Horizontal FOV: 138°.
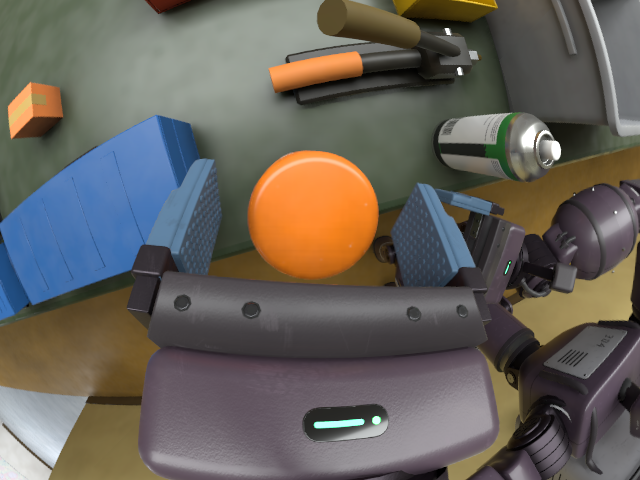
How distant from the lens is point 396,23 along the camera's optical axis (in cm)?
13.1

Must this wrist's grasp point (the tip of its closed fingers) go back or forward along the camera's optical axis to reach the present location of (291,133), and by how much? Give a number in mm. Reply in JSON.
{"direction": "forward", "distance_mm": 140}

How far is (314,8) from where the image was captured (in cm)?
22.2

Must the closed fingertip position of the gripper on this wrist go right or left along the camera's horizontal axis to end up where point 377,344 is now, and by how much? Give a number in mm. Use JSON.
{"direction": "right", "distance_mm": 17}

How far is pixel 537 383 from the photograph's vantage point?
0.356 meters

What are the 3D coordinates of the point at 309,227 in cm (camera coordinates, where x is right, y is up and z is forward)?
(-0.5, 0.6, 12.3)

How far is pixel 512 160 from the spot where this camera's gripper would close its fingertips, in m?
0.173

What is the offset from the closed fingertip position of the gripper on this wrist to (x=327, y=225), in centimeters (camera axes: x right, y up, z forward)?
(0.6, -1.4, -0.6)

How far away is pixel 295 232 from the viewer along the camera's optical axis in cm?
12.3

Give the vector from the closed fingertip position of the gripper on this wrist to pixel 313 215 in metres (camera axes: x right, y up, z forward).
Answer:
(0.000, -0.009, -0.008)

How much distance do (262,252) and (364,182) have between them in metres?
0.058

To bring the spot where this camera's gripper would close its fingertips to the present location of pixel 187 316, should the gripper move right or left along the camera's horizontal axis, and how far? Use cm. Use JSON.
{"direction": "left", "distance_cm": 2.9}

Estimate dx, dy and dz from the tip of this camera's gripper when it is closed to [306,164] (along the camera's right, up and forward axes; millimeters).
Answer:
(-3, 13, -16)

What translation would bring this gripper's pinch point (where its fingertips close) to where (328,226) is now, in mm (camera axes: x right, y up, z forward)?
(7, -14, -5)

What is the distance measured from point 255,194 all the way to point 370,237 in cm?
5.9

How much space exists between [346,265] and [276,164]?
60mm

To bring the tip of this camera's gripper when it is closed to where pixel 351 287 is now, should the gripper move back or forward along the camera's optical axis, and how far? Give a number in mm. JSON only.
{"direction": "back", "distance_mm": 59}

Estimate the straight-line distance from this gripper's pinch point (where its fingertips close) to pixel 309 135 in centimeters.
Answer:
17.0

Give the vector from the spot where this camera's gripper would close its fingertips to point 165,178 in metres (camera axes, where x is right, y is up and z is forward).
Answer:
(-0.124, 0.030, 0.058)

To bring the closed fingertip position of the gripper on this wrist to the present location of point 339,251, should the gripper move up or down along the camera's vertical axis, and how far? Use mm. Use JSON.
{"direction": "down", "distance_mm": 26}
